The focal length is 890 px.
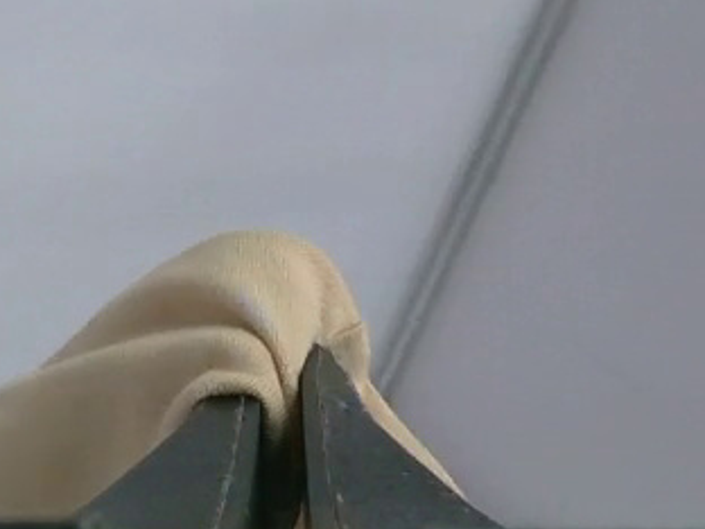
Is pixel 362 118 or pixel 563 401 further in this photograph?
pixel 563 401

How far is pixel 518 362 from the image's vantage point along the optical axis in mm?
1056

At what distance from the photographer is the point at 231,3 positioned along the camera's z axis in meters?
0.69

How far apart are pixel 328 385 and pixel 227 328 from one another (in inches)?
0.76

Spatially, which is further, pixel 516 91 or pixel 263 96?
pixel 516 91

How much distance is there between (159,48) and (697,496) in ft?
2.25

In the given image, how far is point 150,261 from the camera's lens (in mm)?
792

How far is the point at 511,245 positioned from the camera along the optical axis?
1038 mm

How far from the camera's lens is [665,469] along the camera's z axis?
94.5 cm

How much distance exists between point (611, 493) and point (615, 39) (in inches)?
19.04

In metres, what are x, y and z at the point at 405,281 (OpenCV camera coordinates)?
(0.062, 0.020, 1.106)

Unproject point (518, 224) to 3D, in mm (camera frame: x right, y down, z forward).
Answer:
(186, -46, 1029)

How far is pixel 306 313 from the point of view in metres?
0.14

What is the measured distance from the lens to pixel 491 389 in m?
1.09

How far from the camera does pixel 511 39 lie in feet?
3.17

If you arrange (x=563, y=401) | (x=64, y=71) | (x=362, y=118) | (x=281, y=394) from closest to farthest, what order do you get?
(x=281, y=394), (x=64, y=71), (x=362, y=118), (x=563, y=401)

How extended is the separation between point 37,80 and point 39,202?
10.3cm

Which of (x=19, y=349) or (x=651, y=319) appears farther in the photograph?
(x=651, y=319)

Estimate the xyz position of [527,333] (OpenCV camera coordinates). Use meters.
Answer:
(0.198, 0.078, 1.040)

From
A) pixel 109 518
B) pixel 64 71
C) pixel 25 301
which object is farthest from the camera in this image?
pixel 25 301

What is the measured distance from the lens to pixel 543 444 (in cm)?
104.5

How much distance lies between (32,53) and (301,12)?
23.8cm

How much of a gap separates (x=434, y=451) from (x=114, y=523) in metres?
1.11
